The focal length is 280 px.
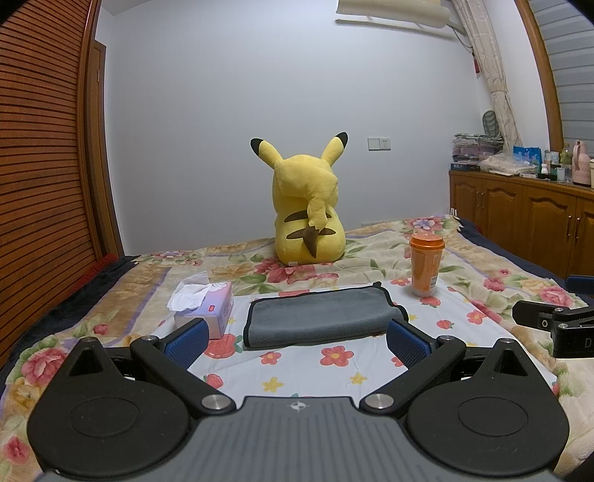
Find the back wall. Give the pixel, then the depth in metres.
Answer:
(222, 129), 1.646 metres

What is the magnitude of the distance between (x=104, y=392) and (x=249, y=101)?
1905 mm

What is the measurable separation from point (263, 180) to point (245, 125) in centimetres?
39.3

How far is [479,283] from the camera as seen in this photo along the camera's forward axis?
632 millimetres

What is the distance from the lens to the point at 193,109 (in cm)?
157.3

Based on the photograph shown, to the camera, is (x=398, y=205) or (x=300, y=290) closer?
(x=300, y=290)

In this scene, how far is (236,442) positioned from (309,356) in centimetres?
40.7

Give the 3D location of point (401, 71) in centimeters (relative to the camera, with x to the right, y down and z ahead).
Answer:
(74.5, -137.1, 159.4)

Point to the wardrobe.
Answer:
(40, 167)

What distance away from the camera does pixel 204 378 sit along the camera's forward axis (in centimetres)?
38.1

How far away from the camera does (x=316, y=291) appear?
68.4 centimetres

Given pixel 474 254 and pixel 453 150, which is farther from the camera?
pixel 453 150

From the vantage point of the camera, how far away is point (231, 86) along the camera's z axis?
1.56 meters

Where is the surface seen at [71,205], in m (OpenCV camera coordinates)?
(-0.767, -0.174, 0.678)

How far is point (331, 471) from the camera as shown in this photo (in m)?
0.04

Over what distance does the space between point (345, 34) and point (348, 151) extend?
36.63 inches

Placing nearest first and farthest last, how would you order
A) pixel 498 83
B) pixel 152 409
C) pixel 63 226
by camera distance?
pixel 152 409 → pixel 63 226 → pixel 498 83

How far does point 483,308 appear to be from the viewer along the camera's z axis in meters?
0.51

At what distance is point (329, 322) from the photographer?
48.7 centimetres
